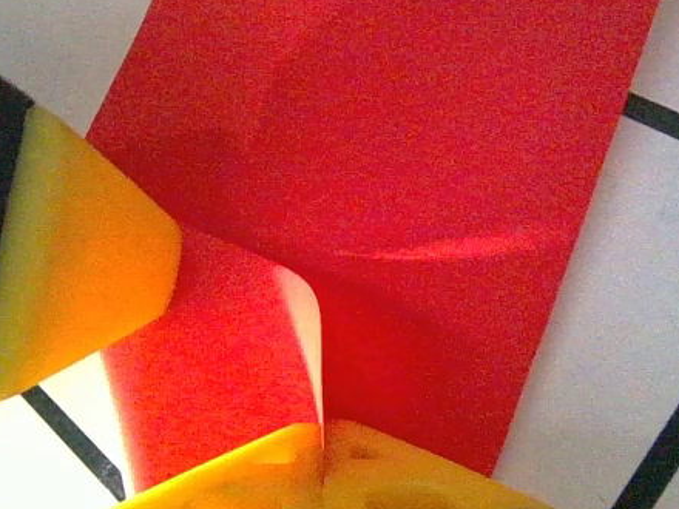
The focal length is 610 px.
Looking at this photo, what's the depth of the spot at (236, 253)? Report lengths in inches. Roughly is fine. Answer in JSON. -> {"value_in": 4}
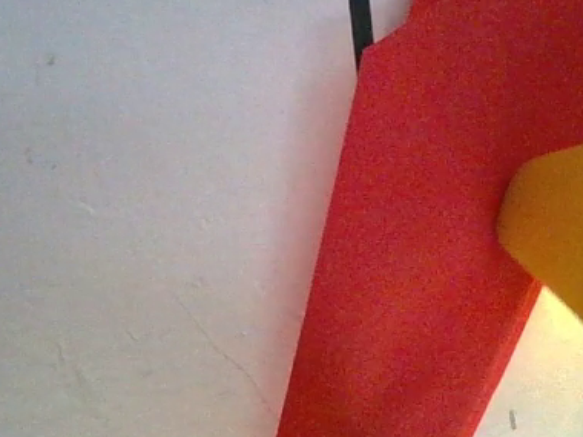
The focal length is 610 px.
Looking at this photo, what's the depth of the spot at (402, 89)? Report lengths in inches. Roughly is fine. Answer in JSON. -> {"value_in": 4}
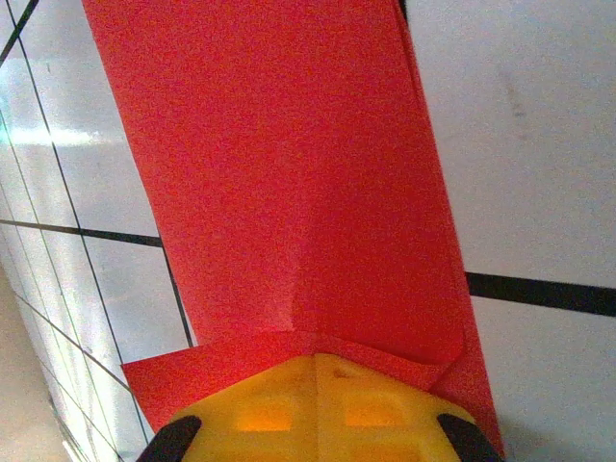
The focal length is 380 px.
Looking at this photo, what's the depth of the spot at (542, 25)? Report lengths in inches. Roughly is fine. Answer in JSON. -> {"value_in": 2}
